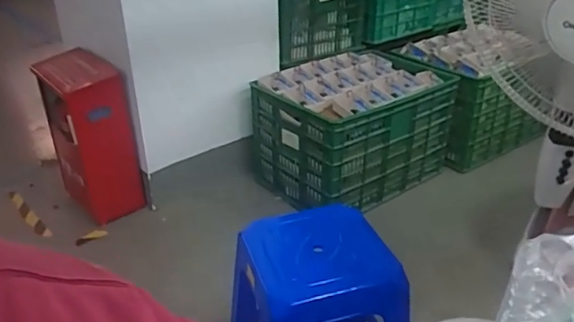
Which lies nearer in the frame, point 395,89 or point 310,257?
point 310,257

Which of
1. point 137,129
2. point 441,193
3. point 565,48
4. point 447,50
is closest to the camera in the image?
point 565,48

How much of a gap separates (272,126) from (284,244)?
896 millimetres

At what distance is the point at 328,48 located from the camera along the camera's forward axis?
2.237 m

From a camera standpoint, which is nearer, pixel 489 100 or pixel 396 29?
pixel 489 100

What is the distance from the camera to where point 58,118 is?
1.816m

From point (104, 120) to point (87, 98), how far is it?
100 millimetres

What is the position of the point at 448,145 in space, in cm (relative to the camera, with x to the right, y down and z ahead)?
(64.2, -6.1, 211.3)

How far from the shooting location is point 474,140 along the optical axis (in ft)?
7.109

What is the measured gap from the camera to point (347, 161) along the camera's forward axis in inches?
70.28

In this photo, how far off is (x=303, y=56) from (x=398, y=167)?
575 millimetres

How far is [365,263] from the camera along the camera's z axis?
103.5 centimetres

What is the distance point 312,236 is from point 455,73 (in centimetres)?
118.1

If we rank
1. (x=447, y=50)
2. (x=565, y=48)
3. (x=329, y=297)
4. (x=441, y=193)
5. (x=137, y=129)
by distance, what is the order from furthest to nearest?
1. (x=447, y=50)
2. (x=441, y=193)
3. (x=137, y=129)
4. (x=329, y=297)
5. (x=565, y=48)

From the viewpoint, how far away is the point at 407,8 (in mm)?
2463

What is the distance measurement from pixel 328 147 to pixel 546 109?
36.32 inches

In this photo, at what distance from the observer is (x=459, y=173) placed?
214.4 centimetres

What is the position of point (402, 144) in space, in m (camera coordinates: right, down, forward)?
(0.421, -0.059, 1.945)

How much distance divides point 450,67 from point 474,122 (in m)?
0.238

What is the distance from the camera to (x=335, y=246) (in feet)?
3.519

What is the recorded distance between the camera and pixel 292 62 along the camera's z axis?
2.069 m

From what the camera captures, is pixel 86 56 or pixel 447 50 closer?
pixel 86 56

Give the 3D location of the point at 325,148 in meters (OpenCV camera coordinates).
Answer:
(0.127, -0.042, 1.734)
